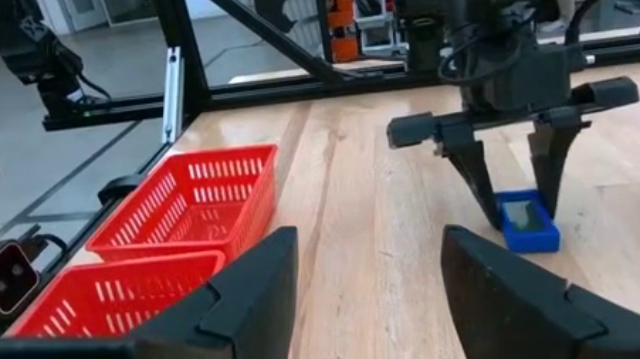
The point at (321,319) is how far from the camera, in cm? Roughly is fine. 31 centimeters.
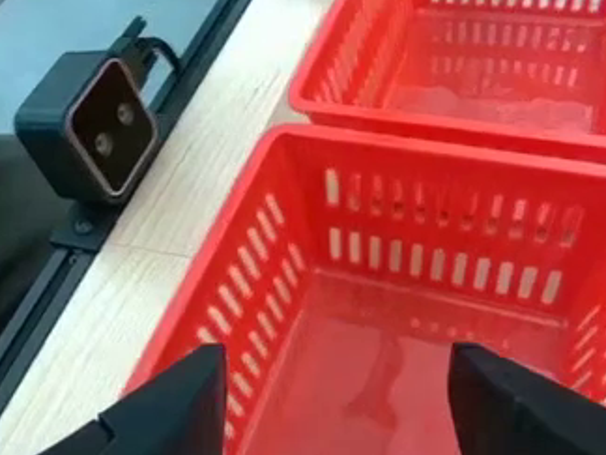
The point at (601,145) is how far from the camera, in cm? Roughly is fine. 16 centimeters.
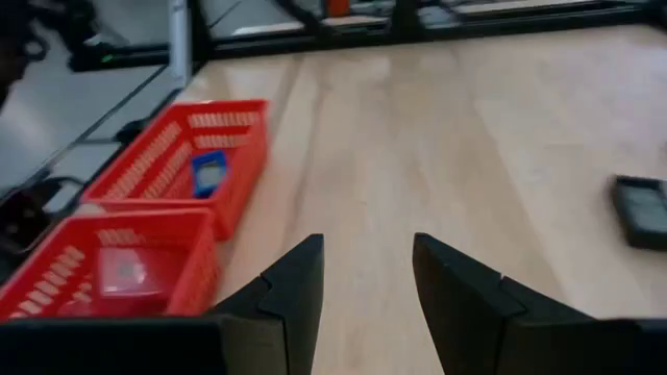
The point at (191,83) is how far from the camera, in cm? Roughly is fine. 54 centimeters.
